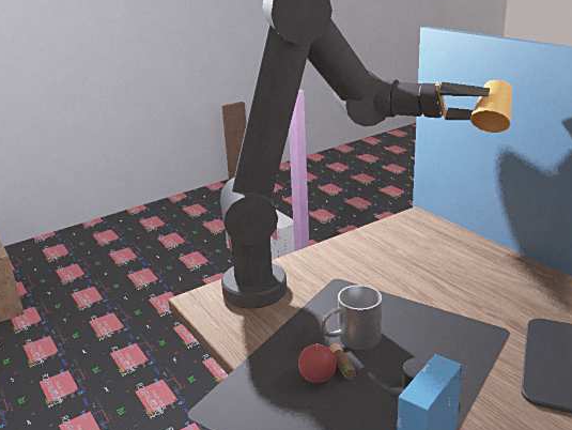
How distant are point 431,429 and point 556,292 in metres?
0.603

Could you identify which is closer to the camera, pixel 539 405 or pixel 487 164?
pixel 539 405

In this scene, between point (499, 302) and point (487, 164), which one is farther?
point (487, 164)

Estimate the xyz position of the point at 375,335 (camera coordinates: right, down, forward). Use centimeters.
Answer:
(15.2, 20.4, 102.1)

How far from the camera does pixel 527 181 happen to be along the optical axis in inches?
48.01

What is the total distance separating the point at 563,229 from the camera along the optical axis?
1.180 meters

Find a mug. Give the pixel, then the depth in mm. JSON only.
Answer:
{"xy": [356, 321], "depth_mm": 999}

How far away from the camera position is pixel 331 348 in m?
1.002

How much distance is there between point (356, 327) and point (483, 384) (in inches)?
8.49

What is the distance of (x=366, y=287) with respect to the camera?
104.9cm

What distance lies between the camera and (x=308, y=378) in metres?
0.937

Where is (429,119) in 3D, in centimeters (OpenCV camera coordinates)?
(33.5, -22.4, 140.1)

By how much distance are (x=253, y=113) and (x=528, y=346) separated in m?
0.603

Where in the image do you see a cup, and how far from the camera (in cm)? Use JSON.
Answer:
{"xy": [494, 103], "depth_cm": 107.7}

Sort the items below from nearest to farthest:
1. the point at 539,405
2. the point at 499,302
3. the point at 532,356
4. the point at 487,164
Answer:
the point at 539,405, the point at 532,356, the point at 499,302, the point at 487,164

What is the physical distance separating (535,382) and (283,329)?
1.383 ft

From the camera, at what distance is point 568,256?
3.900ft

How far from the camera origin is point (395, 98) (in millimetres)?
1169

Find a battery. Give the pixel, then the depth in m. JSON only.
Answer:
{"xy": [343, 362], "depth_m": 0.966}

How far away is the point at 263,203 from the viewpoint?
1.069 metres
